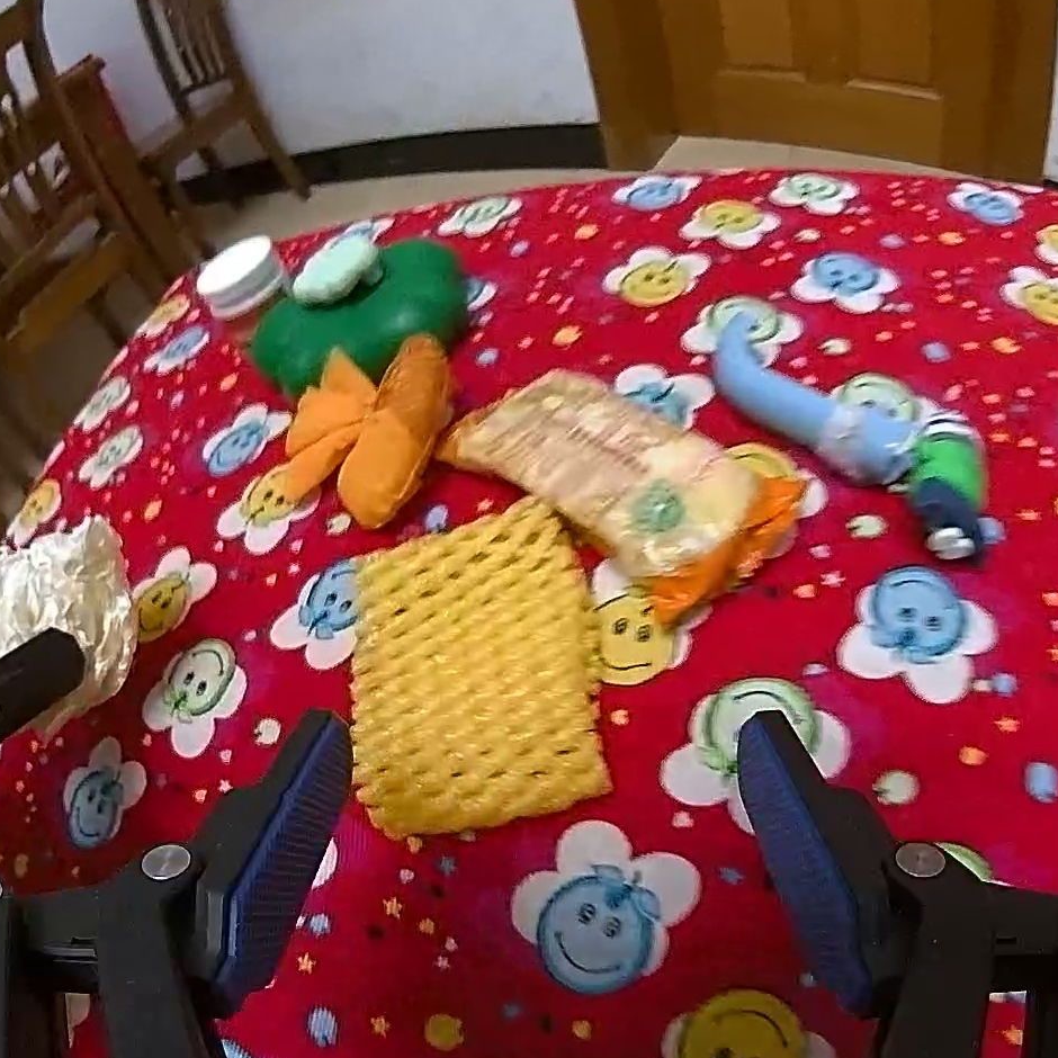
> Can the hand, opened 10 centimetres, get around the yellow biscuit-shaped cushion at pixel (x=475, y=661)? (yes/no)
yes
